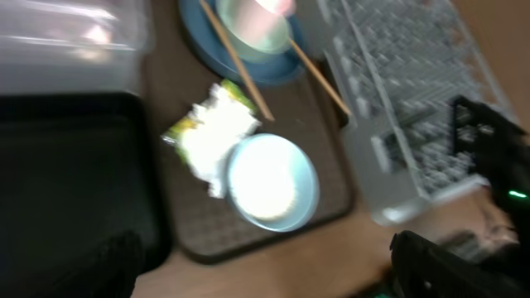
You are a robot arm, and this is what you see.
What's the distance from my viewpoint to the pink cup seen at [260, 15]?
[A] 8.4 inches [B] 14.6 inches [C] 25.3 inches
B
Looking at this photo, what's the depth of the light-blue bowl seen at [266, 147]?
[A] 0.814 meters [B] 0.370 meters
B
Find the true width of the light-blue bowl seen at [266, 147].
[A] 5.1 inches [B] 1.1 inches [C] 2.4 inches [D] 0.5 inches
A
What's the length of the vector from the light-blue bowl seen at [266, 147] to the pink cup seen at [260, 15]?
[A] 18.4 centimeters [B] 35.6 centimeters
A
